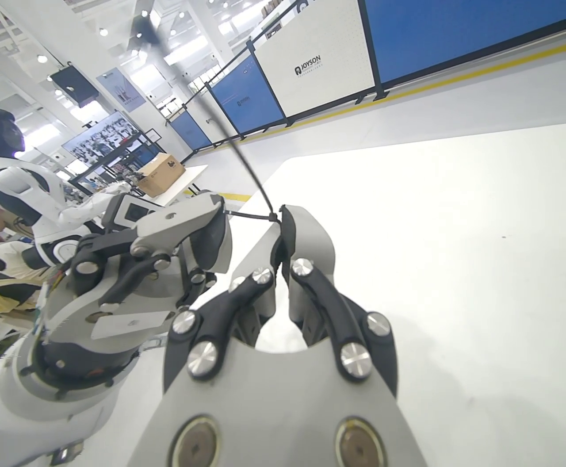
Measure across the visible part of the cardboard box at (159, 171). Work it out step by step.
True span ≈ 36.2 cm
Edge pixels: (142, 190), (174, 157)
Span in the image = √((174 - 142)² + (190 - 157)²) = 46 px
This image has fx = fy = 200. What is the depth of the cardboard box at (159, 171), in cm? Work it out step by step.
Depth = focal length · true span / span in the image = 200 · 36.2 / 46 = 157.4 cm
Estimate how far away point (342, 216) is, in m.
0.39
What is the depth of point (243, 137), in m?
3.87
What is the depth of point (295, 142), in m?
2.52
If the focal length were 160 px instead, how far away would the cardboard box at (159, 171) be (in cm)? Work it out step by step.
Depth = focal length · true span / span in the image = 160 · 36.2 / 46 = 125.9 cm
